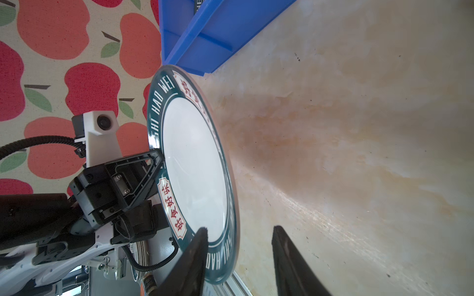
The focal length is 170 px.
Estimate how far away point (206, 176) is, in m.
0.144
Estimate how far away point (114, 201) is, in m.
0.218
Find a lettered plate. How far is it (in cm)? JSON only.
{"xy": [195, 180], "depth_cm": 16.7}
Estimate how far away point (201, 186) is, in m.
0.156
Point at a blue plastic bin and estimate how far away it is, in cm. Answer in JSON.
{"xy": [201, 39], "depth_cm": 24.5}
